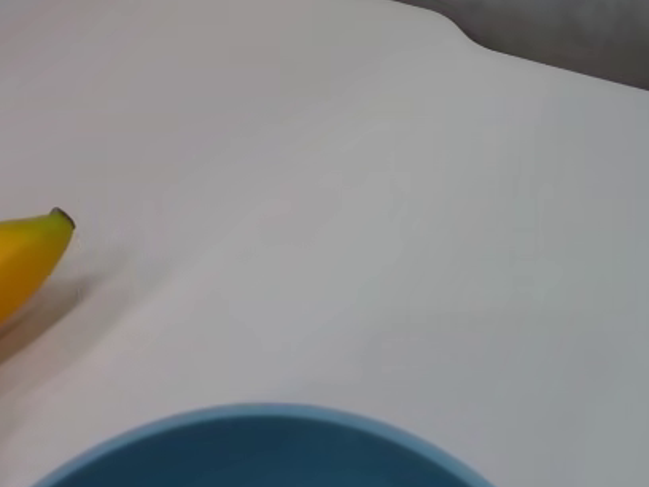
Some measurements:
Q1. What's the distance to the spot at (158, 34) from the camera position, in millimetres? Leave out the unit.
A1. 635

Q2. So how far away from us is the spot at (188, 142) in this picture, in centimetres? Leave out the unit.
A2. 54.3

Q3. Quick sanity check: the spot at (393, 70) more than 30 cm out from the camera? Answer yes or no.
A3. Yes

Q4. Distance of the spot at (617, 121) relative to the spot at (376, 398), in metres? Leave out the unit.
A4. 0.221

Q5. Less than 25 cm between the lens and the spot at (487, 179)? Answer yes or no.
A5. No

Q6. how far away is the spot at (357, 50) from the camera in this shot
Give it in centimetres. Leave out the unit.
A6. 59.3

